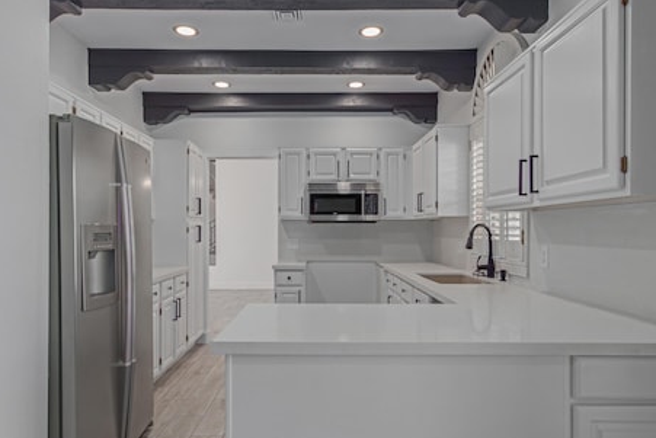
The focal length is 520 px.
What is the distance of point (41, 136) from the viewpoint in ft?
7.00

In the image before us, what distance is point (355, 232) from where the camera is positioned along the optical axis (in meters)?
5.88

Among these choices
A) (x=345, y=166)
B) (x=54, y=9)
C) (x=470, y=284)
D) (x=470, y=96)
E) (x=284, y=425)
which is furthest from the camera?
(x=345, y=166)

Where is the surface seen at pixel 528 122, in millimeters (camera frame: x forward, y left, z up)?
(2294, -870, 415)

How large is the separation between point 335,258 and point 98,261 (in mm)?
3648

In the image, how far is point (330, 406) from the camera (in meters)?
1.54

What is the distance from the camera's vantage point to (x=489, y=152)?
2846 millimetres

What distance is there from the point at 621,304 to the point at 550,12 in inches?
63.8

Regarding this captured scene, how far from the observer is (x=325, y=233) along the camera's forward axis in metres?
5.88

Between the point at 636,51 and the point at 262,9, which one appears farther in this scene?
the point at 262,9

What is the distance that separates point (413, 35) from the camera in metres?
3.82

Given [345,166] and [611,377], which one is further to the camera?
[345,166]

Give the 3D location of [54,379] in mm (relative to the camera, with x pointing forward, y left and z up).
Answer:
(2146, 1148, -672)

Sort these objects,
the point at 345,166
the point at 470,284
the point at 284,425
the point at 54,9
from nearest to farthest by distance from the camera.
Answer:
1. the point at 284,425
2. the point at 54,9
3. the point at 470,284
4. the point at 345,166

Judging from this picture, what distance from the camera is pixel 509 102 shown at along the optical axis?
99.5 inches

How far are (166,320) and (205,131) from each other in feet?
8.31

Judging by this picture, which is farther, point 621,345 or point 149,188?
point 149,188

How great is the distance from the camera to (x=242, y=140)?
19.1 feet

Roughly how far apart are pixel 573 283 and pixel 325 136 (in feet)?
12.5

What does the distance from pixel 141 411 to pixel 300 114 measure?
380 centimetres

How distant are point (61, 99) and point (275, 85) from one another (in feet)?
8.23

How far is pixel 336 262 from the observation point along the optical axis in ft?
18.6

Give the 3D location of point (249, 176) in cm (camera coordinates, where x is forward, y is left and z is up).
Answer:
(999, 151, 80)
